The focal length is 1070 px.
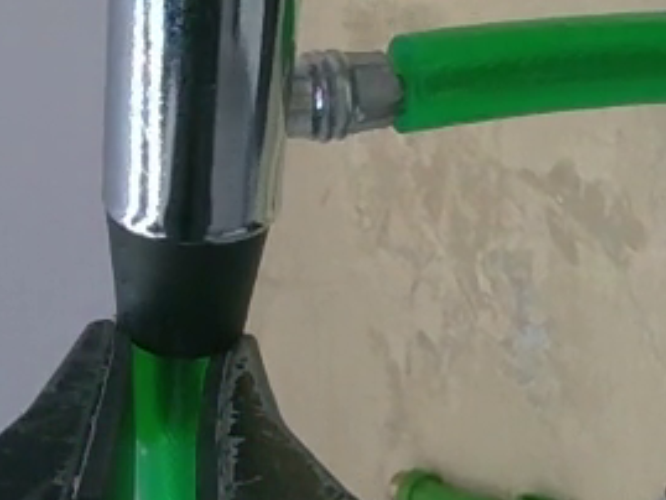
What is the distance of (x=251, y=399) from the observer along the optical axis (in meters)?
0.114

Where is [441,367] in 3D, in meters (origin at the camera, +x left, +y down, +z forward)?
(-0.057, 0.062, 0.588)

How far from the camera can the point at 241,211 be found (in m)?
0.122

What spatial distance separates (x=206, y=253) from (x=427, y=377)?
487mm

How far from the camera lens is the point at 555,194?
50.4 cm

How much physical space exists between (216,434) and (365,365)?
541 millimetres

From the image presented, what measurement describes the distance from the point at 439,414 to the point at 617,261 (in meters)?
0.158

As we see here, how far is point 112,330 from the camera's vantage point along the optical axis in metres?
0.135

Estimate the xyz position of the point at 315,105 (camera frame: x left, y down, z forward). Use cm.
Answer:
(0.2, -1.7, 12.3)

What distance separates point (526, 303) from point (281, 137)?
1.383ft

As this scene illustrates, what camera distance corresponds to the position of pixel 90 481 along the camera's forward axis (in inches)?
3.58

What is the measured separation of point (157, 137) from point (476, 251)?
0.446 metres

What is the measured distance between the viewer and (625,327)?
486 mm

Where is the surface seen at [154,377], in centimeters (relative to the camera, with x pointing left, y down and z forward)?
(2.2, 1.5, 12.8)

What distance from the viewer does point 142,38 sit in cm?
11.1

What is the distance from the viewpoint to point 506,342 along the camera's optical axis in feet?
1.790

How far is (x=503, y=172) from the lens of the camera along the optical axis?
0.528 meters
